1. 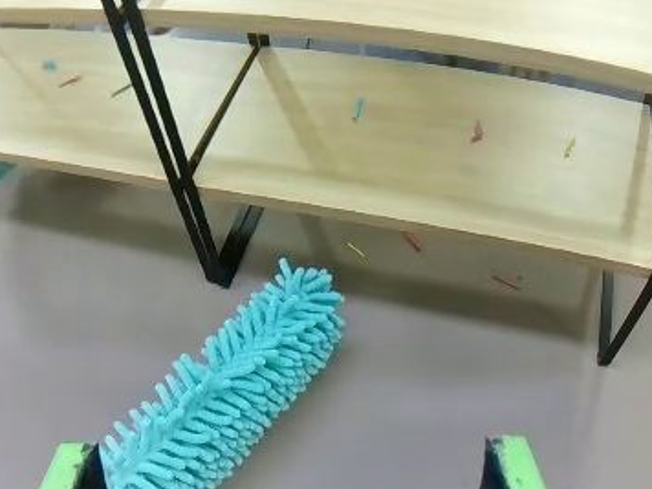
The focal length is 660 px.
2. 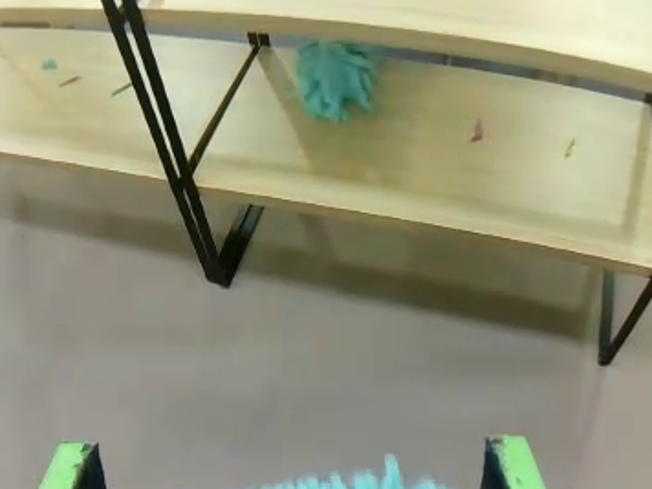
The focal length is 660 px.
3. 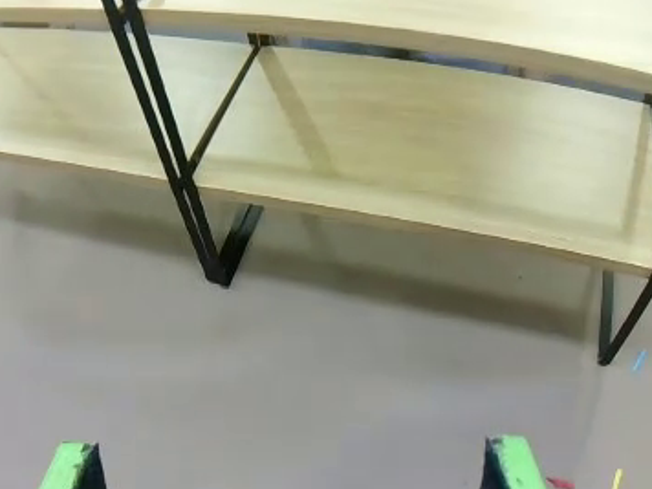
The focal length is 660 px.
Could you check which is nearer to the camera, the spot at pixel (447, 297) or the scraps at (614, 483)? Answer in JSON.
{"answer": "scraps at (614, 483)"}

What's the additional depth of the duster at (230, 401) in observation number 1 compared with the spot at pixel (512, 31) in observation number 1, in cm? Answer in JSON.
{"answer_cm": 12.1}

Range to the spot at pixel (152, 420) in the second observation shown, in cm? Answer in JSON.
{"answer_cm": 60.5}

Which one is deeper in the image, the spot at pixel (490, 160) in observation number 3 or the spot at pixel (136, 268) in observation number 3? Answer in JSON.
{"answer": "spot at pixel (136, 268) in observation number 3"}

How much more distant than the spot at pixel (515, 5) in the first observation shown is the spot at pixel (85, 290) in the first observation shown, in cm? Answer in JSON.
{"answer_cm": 31.2}

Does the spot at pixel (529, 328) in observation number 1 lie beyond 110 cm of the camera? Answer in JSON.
{"answer": false}

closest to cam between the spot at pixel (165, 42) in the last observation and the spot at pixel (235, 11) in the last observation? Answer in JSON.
{"answer": "spot at pixel (235, 11) in the last observation"}

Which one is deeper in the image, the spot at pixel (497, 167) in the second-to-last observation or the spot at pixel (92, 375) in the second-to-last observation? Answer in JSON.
{"answer": "spot at pixel (92, 375) in the second-to-last observation"}

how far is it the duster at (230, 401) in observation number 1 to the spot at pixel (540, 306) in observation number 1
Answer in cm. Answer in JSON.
{"answer_cm": 33.5}

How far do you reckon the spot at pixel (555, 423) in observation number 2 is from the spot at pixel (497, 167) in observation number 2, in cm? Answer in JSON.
{"answer_cm": 24.1}

